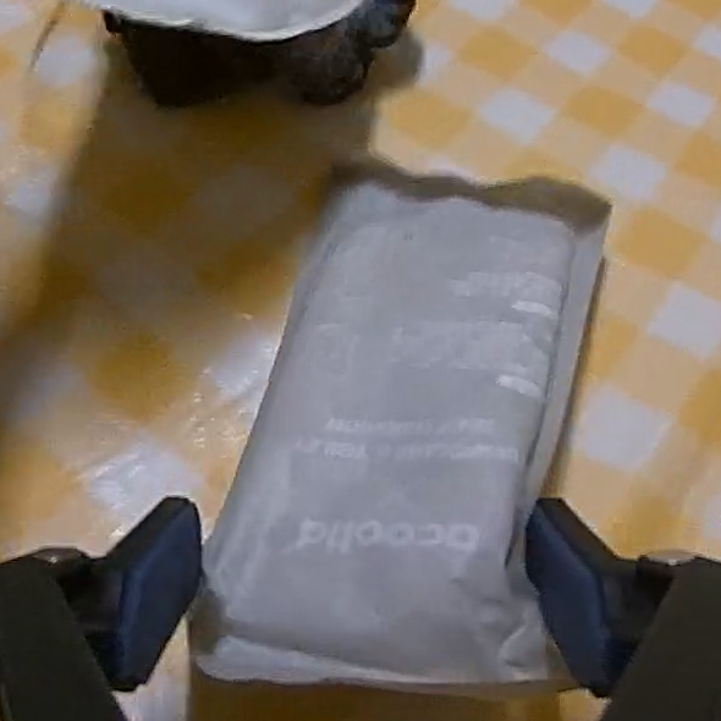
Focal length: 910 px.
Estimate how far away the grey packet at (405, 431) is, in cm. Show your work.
Physical size ≈ 5.2 cm
Opposite edges: (258, 414), (554, 450)
Size in pixels = √((554 - 258)² + (450 - 414)²) = 298 px
Depth = focal length × physical size / size in pixels = 910 × 5.2 / 298 = 15.9 cm
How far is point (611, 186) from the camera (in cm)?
25.6
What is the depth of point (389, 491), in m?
0.14
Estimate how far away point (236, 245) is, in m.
0.24
